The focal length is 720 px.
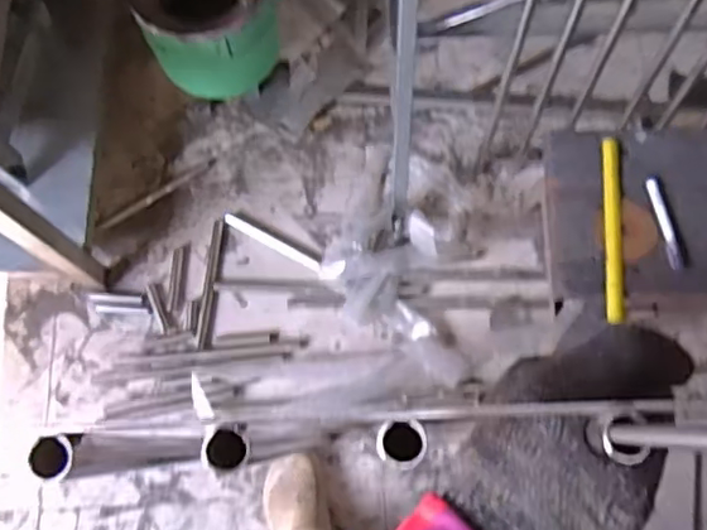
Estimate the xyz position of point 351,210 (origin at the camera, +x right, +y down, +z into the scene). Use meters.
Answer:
(-0.003, -0.107, 1.389)

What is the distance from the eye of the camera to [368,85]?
1454mm

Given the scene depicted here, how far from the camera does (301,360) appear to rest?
1.313 metres

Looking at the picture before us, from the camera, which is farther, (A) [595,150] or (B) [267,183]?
(B) [267,183]

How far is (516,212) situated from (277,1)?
0.664 metres

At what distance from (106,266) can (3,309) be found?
0.638 feet

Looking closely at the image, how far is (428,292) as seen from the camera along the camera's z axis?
4.440 ft

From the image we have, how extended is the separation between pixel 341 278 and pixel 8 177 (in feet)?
1.922

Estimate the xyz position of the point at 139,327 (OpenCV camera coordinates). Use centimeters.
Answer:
(-39.0, 11.3, 133.1)

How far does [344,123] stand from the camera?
1.430 m

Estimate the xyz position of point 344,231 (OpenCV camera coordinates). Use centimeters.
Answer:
(-1.8, -6.5, 137.4)

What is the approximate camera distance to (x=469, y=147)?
1.427m

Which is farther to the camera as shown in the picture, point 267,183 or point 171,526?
point 267,183

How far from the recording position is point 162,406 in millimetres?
1303

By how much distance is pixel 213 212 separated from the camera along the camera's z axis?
1.382 metres

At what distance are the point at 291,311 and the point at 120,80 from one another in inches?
22.32

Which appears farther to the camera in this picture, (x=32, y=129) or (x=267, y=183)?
(x=267, y=183)

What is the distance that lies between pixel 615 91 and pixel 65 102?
3.476 ft

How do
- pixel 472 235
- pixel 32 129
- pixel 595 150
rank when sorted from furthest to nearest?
pixel 472 235 > pixel 32 129 > pixel 595 150

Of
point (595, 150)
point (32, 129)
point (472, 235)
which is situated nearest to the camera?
point (595, 150)

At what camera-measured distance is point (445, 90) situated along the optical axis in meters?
1.441

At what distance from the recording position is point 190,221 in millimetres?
1378

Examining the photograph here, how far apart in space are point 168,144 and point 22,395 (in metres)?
0.534
